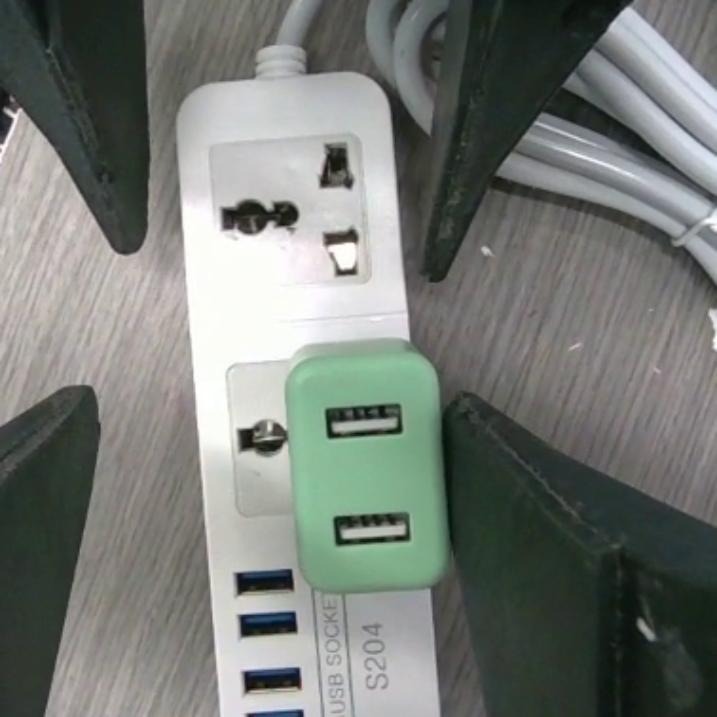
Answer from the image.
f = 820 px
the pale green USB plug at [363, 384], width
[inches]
My estimate is 1.0 in.
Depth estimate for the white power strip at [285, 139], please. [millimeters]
The depth is 182 mm.
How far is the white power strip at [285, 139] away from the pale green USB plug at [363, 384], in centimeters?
Around 7.0 cm.
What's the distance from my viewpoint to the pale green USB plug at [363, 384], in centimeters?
The camera is 13.5 cm from the pale green USB plug at [363, 384].
